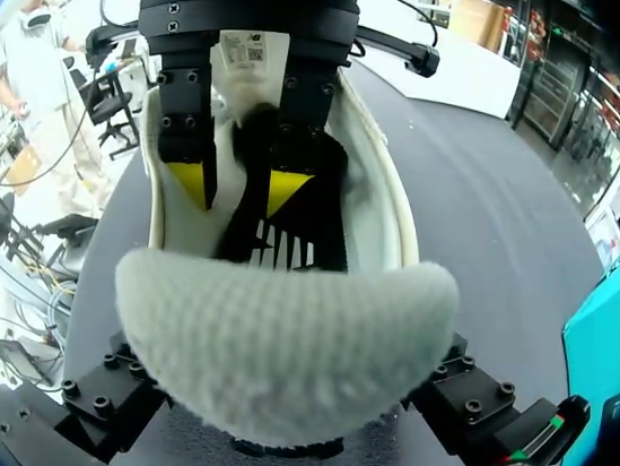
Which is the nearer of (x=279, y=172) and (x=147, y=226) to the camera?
(x=279, y=172)

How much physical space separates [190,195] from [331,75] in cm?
8.5

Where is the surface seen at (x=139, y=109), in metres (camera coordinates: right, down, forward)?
(-1.267, -0.950, 1.287)

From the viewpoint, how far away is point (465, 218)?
179 millimetres

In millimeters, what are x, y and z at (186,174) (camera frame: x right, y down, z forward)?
(-57, -28, 99)

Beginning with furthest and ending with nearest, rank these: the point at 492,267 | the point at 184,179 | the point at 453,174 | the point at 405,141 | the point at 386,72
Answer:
the point at 386,72 → the point at 405,141 → the point at 453,174 → the point at 492,267 → the point at 184,179

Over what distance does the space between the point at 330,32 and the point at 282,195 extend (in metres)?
0.08

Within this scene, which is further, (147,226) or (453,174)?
(453,174)

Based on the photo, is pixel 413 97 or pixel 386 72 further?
pixel 386 72

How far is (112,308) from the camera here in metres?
0.12

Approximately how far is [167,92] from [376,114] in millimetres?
273

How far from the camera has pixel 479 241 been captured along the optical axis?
165 mm

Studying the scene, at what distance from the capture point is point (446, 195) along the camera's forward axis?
0.638ft

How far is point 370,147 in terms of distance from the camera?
0.08m

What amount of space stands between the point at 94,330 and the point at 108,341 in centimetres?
1.8

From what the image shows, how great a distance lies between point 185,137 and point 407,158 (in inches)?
8.12

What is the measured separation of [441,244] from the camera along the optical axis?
0.16 metres

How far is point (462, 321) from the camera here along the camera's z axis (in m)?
0.12

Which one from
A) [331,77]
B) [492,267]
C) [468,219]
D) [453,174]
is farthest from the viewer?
[453,174]

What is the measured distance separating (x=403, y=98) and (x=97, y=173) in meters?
1.50

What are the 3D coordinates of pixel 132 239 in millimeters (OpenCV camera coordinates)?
(-138, 5, 150)

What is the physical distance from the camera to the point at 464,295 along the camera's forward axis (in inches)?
5.38

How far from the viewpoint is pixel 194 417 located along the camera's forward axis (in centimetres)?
8.6
